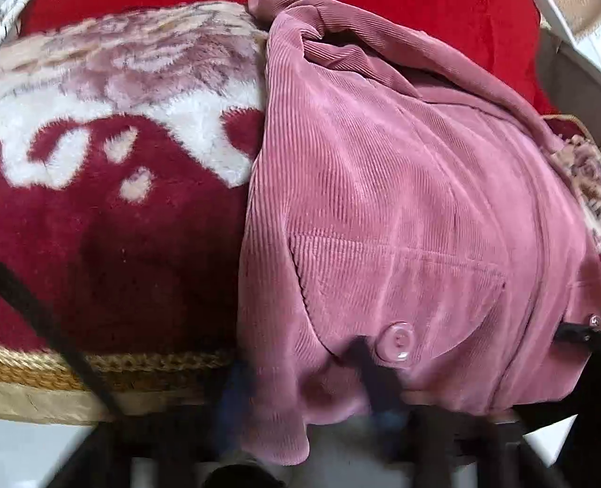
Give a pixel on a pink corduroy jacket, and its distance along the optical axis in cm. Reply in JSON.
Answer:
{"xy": [396, 190], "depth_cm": 12.0}

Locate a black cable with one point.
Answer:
[20,293]

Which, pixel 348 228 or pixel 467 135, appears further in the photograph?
pixel 467 135

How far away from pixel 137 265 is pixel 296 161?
69 millimetres

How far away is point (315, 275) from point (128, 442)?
0.08m

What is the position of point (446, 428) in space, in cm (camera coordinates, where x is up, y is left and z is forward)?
(-5.3, -4.3, 6.4)

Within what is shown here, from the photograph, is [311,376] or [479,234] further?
[479,234]

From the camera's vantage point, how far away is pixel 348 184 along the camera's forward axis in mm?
109

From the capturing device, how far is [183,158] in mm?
103

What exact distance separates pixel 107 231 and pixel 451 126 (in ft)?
0.70

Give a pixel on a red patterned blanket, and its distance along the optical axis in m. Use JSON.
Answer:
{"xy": [90, 227], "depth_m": 0.084}

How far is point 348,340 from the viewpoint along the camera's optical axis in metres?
0.11

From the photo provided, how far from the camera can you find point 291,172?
103 mm

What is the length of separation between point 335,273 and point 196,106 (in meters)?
0.10

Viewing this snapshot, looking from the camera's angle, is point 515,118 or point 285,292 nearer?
point 285,292

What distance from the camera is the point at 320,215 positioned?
10.3cm

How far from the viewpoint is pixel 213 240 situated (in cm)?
9.7

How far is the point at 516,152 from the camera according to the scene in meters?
0.19

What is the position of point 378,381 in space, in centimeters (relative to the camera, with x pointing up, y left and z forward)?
(-4.7, -2.7, 8.9)

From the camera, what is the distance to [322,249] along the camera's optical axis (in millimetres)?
101
